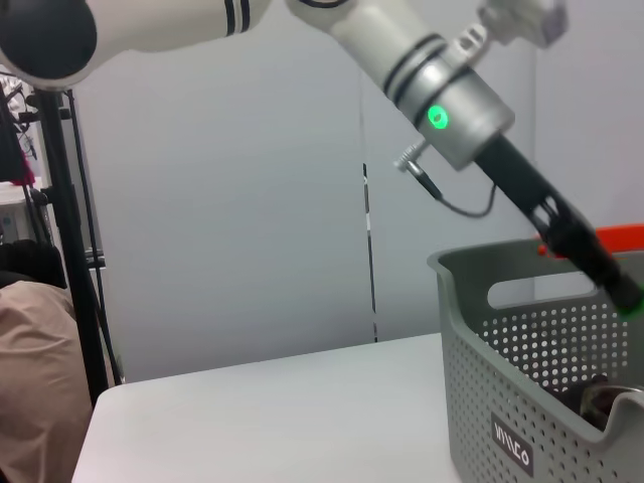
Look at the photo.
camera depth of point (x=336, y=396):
71.2 cm
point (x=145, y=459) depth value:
61.7 cm
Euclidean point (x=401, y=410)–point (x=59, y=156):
75.3 cm
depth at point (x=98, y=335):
113.0 cm
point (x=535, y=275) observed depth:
59.2 cm
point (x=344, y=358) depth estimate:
81.7 cm
